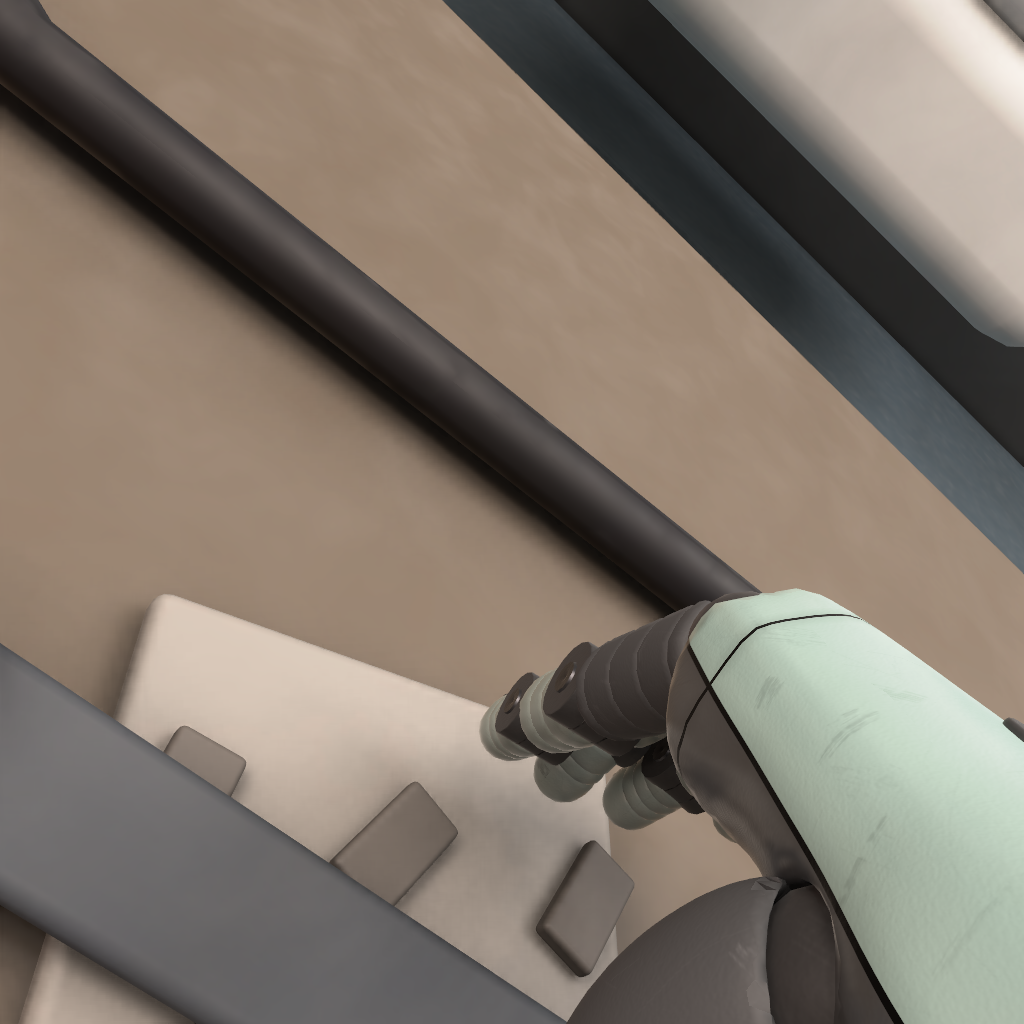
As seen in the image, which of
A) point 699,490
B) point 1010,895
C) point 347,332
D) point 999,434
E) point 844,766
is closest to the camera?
point 1010,895

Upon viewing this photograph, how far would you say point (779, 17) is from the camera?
1.944 meters

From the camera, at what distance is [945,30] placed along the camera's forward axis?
1855 millimetres

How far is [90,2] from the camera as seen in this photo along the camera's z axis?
0.348 metres

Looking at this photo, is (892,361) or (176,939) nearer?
(176,939)

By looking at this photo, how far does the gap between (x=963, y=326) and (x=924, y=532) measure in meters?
3.061

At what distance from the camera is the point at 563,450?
31.4cm

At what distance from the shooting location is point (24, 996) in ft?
0.559

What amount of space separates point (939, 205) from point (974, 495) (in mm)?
1211

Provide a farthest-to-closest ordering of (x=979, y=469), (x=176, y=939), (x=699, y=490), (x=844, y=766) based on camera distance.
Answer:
(x=979, y=469), (x=699, y=490), (x=176, y=939), (x=844, y=766)

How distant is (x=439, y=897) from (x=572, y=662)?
0.073 meters

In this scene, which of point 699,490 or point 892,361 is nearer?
point 699,490

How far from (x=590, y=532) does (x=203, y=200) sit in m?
0.156

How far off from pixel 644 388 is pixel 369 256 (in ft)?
0.442

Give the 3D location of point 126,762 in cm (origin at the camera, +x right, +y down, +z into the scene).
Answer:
(-7.0, 4.6, 17.9)

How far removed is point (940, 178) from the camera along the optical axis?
196.8 cm

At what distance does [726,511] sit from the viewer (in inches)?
16.07

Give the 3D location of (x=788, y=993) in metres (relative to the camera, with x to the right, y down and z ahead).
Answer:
(0.025, 0.043, 0.087)

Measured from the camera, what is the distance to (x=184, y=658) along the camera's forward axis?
214 mm

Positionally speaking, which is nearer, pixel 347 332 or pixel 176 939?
pixel 176 939

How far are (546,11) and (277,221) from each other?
3.228 m

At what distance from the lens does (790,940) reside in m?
0.090

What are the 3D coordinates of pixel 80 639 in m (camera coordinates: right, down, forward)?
(-0.094, 0.028, 0.213)
